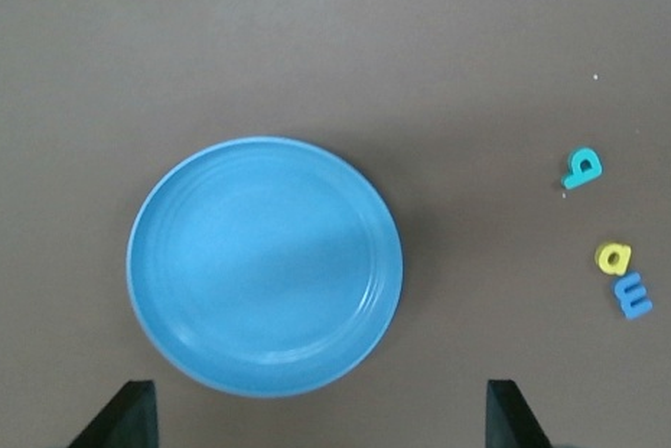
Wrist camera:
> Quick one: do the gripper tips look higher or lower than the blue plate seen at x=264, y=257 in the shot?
lower
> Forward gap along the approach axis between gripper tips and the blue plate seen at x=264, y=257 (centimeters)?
25.5cm
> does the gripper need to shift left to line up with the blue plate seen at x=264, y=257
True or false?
true
